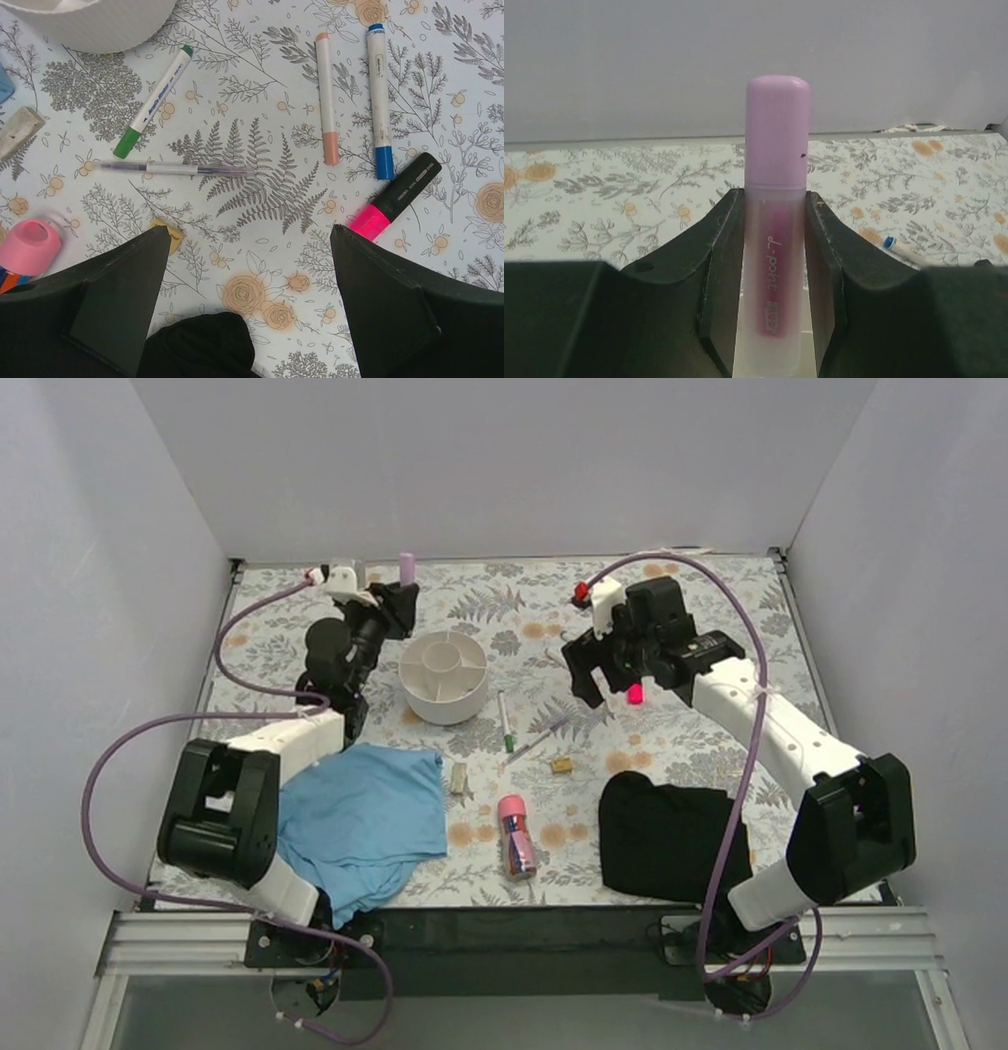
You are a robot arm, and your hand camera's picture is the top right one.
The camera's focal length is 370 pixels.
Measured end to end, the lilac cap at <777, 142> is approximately 4.2 centimeters.
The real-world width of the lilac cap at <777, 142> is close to 2.4 centimeters.
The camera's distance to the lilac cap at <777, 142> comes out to 13.7 centimeters.
